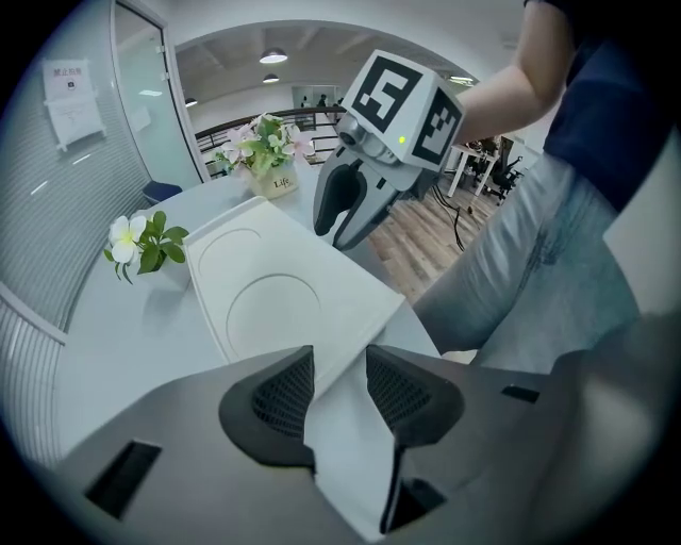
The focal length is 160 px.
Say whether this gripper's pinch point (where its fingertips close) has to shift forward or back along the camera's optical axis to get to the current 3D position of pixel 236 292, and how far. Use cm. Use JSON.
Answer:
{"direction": "forward", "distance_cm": 2.5}

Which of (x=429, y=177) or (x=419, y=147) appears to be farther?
(x=429, y=177)

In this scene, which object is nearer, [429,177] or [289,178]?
[429,177]

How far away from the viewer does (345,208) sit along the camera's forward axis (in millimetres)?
204

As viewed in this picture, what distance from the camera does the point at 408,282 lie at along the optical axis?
111.2 cm

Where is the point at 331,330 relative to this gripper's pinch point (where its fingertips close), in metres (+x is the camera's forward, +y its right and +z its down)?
(0.006, -0.014, -0.008)

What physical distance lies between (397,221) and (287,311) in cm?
161.3

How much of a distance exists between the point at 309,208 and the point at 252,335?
0.988 ft

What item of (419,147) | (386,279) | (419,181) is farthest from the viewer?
(386,279)

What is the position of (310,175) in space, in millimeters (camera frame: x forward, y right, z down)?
(464, -94, -302)

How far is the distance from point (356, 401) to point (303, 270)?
14.5 cm

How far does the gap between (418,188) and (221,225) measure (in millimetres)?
250

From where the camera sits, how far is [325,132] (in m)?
2.047

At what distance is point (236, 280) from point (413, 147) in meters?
0.187

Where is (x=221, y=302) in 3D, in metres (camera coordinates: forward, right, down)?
(0.127, -0.108, 0.031)

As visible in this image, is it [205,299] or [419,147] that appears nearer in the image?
[419,147]

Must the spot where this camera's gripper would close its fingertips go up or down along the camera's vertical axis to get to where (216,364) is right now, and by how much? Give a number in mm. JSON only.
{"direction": "down", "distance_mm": 63}

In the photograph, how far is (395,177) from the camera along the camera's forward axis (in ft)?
0.420

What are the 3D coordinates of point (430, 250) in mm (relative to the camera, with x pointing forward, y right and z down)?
(1294, 797, -167)

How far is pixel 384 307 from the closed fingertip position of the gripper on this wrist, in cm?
4.0

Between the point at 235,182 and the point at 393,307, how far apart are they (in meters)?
0.624

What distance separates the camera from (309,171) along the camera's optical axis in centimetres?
48.4

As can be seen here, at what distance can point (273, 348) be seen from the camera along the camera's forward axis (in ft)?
0.353

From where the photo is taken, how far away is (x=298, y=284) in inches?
5.52

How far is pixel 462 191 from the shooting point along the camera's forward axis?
2.094 meters

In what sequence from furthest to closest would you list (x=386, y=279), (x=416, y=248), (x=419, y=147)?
(x=416, y=248) > (x=386, y=279) > (x=419, y=147)

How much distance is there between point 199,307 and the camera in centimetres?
19.3
